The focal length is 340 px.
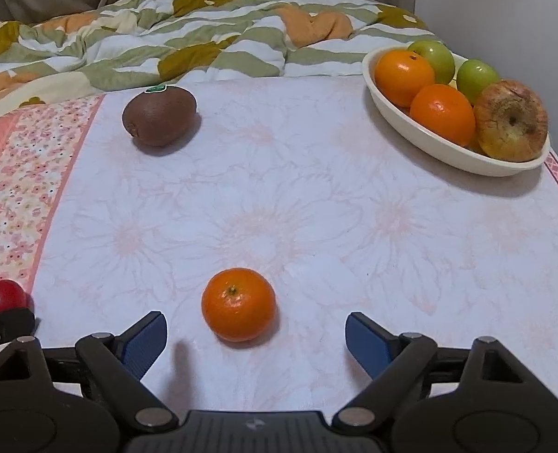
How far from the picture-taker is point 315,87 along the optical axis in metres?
0.323

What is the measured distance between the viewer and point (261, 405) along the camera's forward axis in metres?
0.157

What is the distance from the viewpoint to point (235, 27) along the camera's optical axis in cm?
79.5

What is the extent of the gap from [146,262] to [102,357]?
5.24 inches

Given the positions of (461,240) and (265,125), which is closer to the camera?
(461,240)

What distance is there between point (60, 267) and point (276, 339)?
0.490ft

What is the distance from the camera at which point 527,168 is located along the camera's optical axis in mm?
225

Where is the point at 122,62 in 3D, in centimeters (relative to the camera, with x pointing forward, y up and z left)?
(69.2, 39.2, 36.2)

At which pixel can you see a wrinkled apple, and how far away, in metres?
(511, 120), 0.224 metres

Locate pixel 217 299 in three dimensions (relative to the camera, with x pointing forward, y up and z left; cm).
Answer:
(16.0, -3.4, 2.9)

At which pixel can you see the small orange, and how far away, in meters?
(238, 305), 0.159 meters

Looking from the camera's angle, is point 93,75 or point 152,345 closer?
point 152,345

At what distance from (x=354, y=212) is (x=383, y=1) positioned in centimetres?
147.9

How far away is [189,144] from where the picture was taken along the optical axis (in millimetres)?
267

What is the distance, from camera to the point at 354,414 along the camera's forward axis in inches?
2.31

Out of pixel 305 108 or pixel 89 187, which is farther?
pixel 305 108

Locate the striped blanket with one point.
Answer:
(138, 29)

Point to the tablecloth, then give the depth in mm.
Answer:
(295, 210), 231 mm

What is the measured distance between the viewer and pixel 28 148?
268 mm

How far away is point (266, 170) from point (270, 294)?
0.112 meters

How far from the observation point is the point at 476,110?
0.244m
